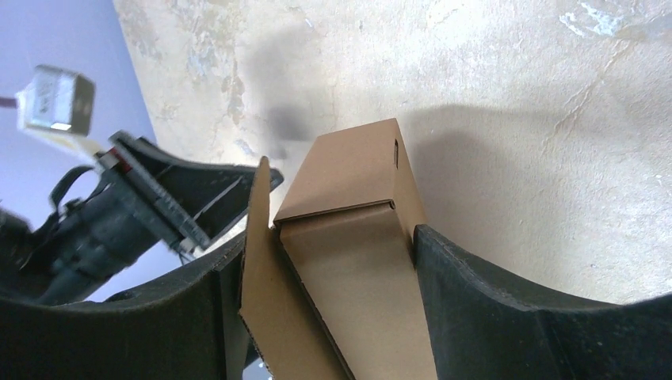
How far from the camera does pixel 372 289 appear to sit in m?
0.143

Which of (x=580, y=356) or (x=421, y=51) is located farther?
(x=421, y=51)

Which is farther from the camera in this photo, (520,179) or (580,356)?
(520,179)

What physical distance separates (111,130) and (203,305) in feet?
2.089

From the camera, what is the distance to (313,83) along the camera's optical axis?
0.294 meters

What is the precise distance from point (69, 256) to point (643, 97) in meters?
0.354

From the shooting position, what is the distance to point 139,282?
2.217 ft

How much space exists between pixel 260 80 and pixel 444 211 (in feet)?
0.721

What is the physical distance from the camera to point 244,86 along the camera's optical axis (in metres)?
0.363

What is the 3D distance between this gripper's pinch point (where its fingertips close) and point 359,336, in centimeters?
5.1

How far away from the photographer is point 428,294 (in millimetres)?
126

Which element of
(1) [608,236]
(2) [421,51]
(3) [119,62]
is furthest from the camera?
(3) [119,62]

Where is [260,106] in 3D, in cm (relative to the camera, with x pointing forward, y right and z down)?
(35.7, -8.5, -9.3)

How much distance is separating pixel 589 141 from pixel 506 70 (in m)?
0.057

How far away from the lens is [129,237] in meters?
0.254

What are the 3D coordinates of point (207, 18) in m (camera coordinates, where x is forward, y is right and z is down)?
(0.364, -0.145, -0.189)

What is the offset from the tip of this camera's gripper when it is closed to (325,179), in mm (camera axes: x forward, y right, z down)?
(5, -6, -23)

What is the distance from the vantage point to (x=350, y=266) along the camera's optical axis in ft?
0.453

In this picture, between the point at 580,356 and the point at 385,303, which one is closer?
the point at 580,356

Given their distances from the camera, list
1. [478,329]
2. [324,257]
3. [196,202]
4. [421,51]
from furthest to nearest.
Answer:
[196,202] > [421,51] > [324,257] > [478,329]

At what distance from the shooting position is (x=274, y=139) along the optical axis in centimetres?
36.1

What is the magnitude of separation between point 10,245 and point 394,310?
23.7 centimetres

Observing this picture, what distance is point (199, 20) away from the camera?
375mm

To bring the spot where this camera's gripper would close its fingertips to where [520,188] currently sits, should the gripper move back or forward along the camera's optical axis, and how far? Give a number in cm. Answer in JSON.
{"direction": "forward", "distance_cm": 6.1}

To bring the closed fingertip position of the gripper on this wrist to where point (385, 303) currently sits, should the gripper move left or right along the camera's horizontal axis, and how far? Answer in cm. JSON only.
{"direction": "right", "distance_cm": 2.0}

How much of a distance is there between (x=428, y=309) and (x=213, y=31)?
0.365m

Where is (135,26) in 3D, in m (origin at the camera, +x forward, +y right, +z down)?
(0.490, -0.298, -0.244)
